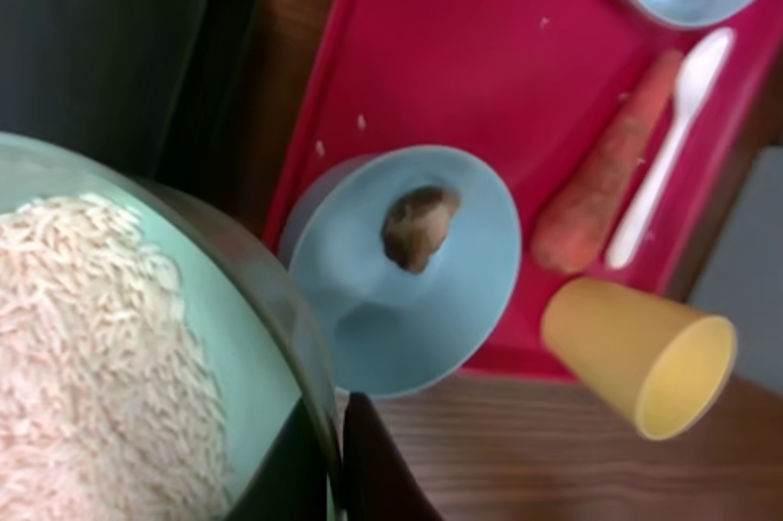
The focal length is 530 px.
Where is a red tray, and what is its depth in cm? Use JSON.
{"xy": [487, 52], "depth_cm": 26.7}
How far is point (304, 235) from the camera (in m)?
0.244
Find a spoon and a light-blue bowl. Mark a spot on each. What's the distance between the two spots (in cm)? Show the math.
Spoon: at (706, 59), depth ≈ 32.0 cm
Light-blue bowl: at (408, 324), depth ≈ 28.4 cm
Offset in the image plane ≈ 24.5 cm
Depth offset = 32.0 - 28.4 = 3.6 cm
Total distance = sqrt(offset in the image plane^2 + depth offset^2) = sqrt(24.5^2 + 3.6^2) = 24.8 cm
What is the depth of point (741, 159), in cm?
38.7
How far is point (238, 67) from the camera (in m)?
0.190
